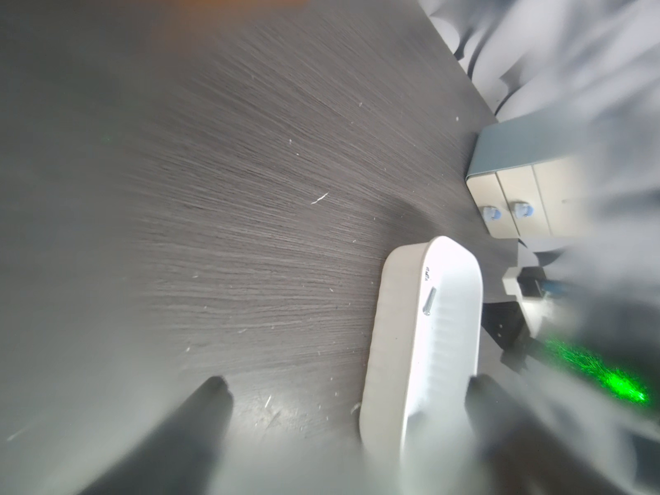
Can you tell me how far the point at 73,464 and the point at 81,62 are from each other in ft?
0.683

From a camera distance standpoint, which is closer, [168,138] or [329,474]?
[168,138]

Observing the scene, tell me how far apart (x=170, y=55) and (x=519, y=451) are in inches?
10.19

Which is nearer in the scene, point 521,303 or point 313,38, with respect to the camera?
point 313,38

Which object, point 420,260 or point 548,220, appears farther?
point 548,220

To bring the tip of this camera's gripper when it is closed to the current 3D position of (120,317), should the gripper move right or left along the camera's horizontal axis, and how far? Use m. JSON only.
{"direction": "left", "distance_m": 0.128}

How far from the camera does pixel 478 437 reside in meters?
0.090

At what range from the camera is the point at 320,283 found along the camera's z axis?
271mm

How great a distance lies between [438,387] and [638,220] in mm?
641

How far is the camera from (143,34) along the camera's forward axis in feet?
0.585

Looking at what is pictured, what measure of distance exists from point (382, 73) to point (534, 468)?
37.6cm

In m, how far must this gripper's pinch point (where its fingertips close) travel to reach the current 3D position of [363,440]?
0.238

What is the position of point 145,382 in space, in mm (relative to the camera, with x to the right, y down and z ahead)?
(-115, 78, 178)

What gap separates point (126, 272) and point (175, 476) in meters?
0.133

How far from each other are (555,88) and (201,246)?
76.5 centimetres

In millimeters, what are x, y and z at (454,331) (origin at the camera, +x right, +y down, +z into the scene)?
(171, 107, 375)

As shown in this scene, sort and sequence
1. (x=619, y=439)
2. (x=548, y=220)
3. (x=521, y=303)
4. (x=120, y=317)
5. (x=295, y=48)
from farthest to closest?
(x=619, y=439), (x=548, y=220), (x=521, y=303), (x=295, y=48), (x=120, y=317)

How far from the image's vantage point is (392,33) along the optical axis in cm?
35.5

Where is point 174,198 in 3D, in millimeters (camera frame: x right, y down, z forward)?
(-104, -31, 189)

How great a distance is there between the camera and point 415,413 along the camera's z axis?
36.8 centimetres

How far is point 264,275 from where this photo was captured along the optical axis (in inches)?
9.15

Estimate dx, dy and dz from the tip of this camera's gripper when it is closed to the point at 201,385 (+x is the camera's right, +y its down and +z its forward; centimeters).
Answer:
(-9.4, 4.2, 10.4)

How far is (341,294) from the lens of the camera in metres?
0.289

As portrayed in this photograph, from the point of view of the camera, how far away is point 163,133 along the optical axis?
0.185 metres

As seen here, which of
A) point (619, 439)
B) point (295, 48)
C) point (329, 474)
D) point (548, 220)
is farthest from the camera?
point (619, 439)

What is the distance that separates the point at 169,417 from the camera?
0.612 feet

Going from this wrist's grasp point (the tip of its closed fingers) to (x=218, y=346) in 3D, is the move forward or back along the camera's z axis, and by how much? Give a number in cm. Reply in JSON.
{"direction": "forward", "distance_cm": 11.1}
